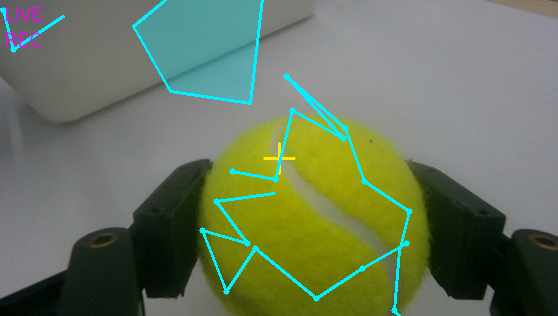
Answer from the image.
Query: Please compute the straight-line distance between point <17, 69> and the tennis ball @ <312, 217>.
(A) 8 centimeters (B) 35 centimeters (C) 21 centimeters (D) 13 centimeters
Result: C
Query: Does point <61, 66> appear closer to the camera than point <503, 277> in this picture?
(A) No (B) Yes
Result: A
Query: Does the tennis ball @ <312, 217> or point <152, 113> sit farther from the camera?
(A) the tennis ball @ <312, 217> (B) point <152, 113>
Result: B
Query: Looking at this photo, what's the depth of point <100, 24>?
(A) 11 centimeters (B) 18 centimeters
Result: B
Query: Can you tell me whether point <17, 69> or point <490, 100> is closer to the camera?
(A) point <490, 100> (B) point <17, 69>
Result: B
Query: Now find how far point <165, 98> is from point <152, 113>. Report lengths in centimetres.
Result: 2 centimeters.
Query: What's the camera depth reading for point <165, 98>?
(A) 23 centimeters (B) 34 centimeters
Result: A
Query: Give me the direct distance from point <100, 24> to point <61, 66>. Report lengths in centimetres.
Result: 4 centimeters.
